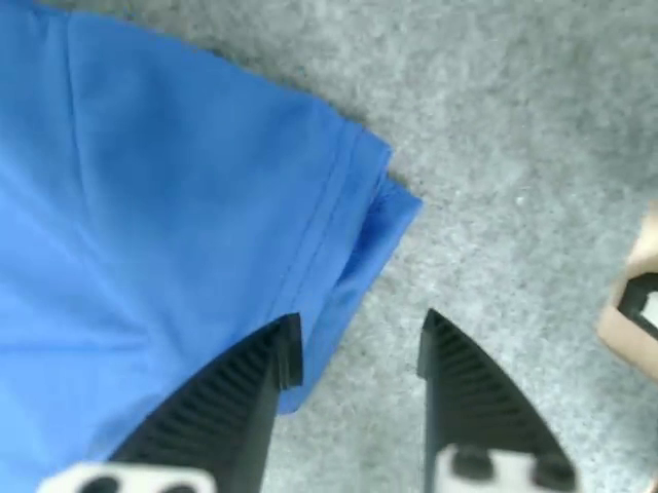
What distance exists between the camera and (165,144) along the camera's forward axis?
0.490 feet

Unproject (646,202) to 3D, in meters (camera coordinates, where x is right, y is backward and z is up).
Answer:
(0.106, -0.155, 0.015)

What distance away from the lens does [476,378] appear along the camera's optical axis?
0.101 m

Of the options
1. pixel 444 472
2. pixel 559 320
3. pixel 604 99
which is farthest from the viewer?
pixel 559 320

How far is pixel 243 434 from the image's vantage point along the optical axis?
88 millimetres

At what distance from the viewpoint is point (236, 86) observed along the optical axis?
0.144 m

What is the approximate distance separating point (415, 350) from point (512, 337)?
0.037 metres

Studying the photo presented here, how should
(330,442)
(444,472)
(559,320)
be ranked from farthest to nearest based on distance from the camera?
(330,442), (559,320), (444,472)

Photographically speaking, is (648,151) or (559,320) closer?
(648,151)

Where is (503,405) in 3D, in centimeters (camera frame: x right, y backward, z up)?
(3.5, -9.2, -3.1)

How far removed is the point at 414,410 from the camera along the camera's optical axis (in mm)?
195

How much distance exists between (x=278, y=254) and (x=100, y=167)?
0.209 ft

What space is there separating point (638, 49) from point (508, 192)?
55mm

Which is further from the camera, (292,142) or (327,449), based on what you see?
(327,449)

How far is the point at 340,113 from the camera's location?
5.84 inches

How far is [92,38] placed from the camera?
0.136m

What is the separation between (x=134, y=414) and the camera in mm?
184

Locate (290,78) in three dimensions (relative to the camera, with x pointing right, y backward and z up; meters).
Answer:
(-0.011, -0.144, 0.052)

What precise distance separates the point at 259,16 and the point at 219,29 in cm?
1.3

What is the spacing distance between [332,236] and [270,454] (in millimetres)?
107

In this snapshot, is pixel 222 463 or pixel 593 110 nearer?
pixel 222 463

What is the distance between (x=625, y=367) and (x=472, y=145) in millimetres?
114

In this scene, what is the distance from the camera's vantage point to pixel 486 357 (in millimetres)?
107
